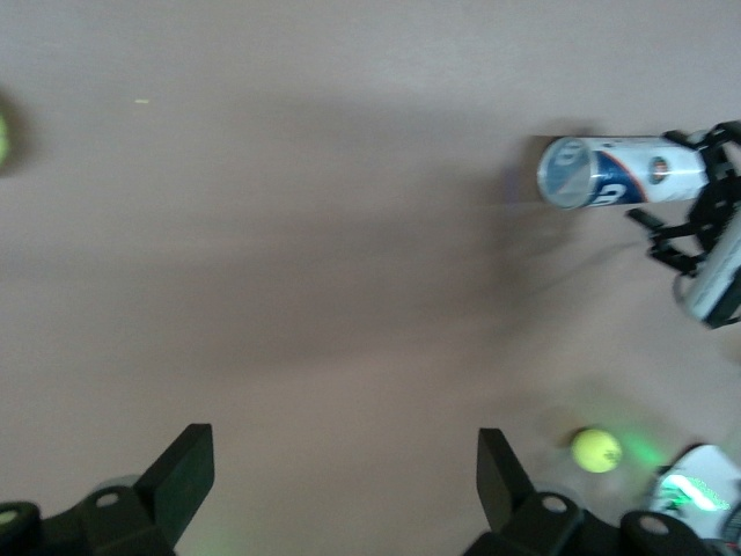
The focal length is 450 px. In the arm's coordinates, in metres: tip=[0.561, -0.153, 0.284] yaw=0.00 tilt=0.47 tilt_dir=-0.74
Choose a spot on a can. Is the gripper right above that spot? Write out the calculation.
Can: pixel (582, 170)
Going straight down, the gripper lands at: (250, 239)
Error right in the image ~ 0.321 m
Error up in the image ~ 0.048 m
Image right, in the arm's axes = (cos(yaw), sin(yaw)) = (cos(0.00), sin(0.00)) = (1.000, 0.000)
Image up, in the arm's axes = (-sin(yaw), cos(yaw)) = (0.000, 1.000)
Move = error right * image right + error up * image up = 0.321 * (1.000, 0.000) + 0.048 * (0.000, 1.000) = (0.321, 0.048) m
Goal = tip + move = (0.561, -0.153) + (0.321, 0.048) = (0.882, -0.105) m
Distance to move = sqrt(0.321**2 + 0.048**2) = 0.325 m
Lined up (within 0.02 m)? 0.325 >= 0.02, so no
